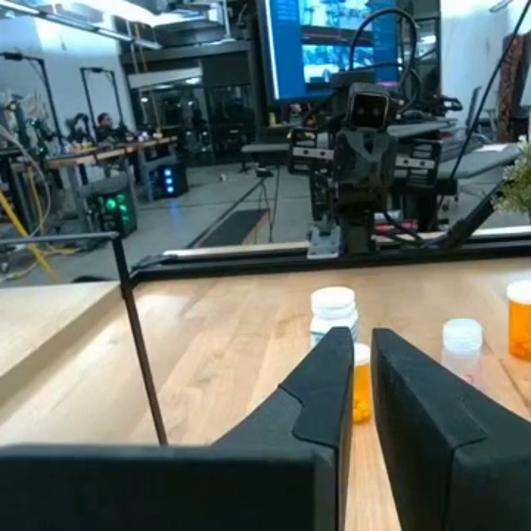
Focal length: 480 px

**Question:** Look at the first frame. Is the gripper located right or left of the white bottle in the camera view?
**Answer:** Left

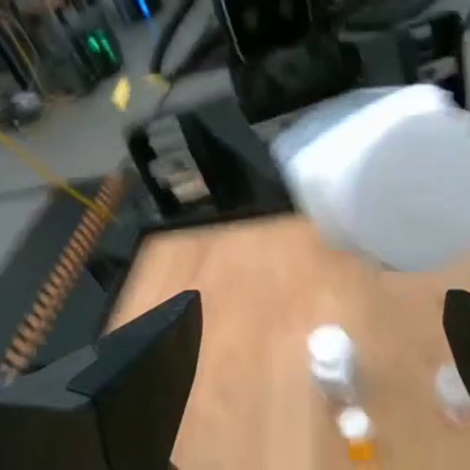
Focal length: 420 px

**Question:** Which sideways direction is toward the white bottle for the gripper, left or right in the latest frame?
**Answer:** Right

